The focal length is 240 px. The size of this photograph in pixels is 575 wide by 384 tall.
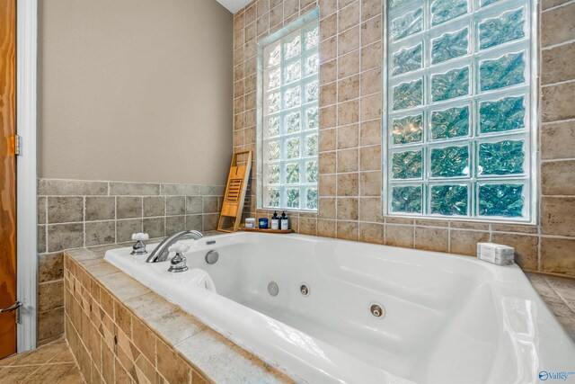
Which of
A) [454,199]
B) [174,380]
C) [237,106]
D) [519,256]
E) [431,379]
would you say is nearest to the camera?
[174,380]

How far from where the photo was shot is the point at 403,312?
1.07 metres

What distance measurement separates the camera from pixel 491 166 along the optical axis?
1.18m

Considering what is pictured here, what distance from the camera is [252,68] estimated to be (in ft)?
7.02

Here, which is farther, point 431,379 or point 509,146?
point 509,146

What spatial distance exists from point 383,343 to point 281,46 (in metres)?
2.23

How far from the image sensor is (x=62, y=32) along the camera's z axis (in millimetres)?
1334

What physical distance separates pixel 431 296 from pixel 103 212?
1.84 m

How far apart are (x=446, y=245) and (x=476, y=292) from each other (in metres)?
0.39

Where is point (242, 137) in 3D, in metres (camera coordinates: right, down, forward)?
(-0.42, -0.50, 2.20)

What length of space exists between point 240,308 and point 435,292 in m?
0.89

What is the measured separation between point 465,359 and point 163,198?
5.98 ft

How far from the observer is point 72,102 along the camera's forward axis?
1367 millimetres

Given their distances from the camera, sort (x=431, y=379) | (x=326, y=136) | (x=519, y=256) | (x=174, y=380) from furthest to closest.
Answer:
(x=326, y=136) > (x=519, y=256) > (x=431, y=379) > (x=174, y=380)

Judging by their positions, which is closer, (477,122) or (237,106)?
(477,122)

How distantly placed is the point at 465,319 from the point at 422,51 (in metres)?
1.37

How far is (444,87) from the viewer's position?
51.3 inches

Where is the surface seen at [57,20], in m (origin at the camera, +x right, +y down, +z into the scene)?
(-1.27, -0.94, 1.31)

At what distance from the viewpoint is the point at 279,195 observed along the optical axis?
206 cm

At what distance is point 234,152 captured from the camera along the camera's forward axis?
7.34 feet

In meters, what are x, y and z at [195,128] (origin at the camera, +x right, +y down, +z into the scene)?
(-0.75, -0.52, 1.96)

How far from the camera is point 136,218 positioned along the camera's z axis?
161 centimetres

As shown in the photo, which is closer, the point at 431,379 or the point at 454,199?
the point at 431,379
